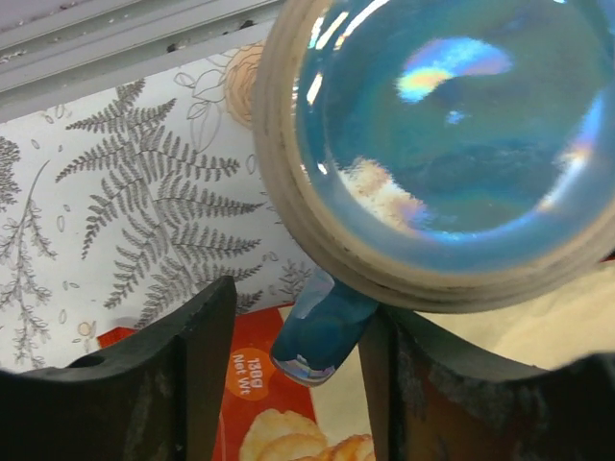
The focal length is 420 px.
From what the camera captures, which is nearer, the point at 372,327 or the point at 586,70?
the point at 586,70

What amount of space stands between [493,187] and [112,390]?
0.08 meters

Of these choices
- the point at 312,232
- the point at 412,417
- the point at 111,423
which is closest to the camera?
the point at 111,423

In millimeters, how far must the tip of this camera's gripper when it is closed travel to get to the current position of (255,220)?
64

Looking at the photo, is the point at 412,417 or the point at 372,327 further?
the point at 372,327

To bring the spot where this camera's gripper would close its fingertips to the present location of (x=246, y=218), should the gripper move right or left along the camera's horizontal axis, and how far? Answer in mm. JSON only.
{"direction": "left", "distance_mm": 25}

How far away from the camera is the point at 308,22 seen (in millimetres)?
87

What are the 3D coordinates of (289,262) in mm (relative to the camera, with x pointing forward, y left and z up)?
(204, 9, -16)

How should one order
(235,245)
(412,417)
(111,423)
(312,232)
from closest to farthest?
(111,423) < (412,417) < (312,232) < (235,245)

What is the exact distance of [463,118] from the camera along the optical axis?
86mm

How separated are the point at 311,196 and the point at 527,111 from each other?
4.7 cm

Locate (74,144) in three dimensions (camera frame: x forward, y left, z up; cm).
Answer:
(21.2, 12.1, 4.5)

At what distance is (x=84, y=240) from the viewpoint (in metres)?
0.22

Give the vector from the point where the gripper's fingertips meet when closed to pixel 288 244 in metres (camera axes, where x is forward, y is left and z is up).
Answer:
(0.055, 0.004, 0.013)

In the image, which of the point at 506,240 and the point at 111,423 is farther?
the point at 506,240

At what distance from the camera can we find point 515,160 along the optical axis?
87 millimetres

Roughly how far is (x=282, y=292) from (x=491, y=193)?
135 mm

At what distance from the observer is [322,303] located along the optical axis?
110 millimetres

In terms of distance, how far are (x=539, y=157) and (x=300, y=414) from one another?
14.9 centimetres

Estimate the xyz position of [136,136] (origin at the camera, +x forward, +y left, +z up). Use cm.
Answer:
(20.8, 8.6, 4.7)

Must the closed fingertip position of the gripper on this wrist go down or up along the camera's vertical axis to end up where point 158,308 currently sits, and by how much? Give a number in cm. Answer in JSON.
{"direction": "down", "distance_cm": 2.1}

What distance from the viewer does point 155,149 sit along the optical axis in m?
0.21

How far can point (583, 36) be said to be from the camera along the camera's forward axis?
85 millimetres

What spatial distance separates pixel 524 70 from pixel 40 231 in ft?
0.77

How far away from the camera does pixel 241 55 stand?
0.649 ft

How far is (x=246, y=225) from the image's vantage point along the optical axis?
0.20 metres

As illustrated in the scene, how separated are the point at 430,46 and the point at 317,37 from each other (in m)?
0.02
